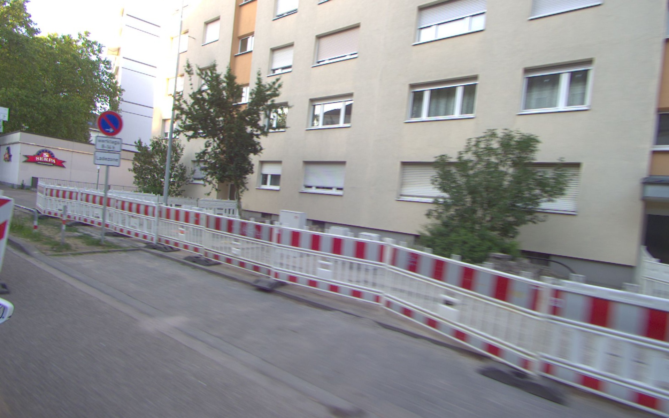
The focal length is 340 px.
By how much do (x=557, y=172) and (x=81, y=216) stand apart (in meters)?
13.4

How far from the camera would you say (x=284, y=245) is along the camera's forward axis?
5.86m

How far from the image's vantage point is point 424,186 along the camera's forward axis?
12325 millimetres

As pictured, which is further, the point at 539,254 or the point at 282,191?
the point at 282,191

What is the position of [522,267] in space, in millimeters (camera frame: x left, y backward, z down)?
(-4232, -7805, 1069)

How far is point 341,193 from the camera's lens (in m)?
14.6

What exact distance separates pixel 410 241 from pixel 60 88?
43.3 meters

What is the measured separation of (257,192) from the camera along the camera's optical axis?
17.5 m

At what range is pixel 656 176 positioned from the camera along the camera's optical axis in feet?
28.6

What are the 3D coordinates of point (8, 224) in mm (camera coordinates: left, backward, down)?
(4384, -4608, 81)

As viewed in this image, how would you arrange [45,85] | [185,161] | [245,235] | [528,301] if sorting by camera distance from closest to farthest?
[528,301] < [245,235] < [185,161] < [45,85]

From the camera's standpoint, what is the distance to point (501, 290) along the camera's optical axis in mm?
3716

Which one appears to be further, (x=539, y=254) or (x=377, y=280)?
(x=539, y=254)

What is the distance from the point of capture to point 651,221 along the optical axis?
908 cm

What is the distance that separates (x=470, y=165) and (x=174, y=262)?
25.9 ft

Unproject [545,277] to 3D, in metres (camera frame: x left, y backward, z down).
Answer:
(-5.62, -9.25, 1.52)

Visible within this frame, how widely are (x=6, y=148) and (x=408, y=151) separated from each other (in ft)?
119

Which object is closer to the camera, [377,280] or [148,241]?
[377,280]

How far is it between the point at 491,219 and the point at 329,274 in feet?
15.8

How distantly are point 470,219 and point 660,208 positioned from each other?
5112 mm

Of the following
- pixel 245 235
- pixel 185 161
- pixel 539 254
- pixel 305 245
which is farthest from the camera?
pixel 185 161

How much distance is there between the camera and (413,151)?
1244 centimetres

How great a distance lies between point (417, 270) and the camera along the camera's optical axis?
457cm
